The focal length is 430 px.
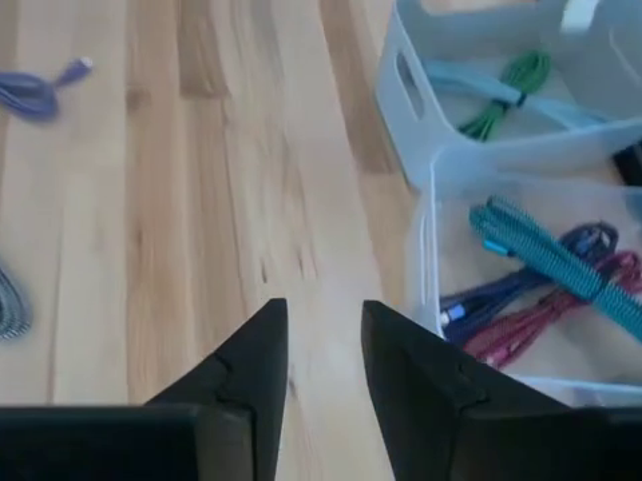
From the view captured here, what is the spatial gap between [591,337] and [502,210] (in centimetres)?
11.4

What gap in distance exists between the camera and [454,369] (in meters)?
0.071

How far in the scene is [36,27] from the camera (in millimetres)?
351

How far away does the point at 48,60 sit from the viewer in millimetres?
341

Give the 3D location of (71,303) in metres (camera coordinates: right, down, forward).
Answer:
(-0.164, 0.042, 0.274)

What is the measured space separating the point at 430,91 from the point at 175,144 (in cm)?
18.8

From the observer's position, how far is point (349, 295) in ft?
1.007

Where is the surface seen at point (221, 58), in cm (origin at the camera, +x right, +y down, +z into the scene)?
(-8.6, -15.7, 36.8)

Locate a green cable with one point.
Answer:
(527, 72)

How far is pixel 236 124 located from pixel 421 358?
30.5cm

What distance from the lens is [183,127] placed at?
1.104 feet

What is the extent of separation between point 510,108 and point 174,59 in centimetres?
28.7

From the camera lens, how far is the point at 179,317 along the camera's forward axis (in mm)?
282

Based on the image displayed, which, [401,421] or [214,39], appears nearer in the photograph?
[401,421]

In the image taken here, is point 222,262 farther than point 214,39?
No

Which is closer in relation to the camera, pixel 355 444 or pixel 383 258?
pixel 355 444

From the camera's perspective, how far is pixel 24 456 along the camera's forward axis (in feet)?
0.113

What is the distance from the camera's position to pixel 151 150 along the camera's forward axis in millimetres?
325
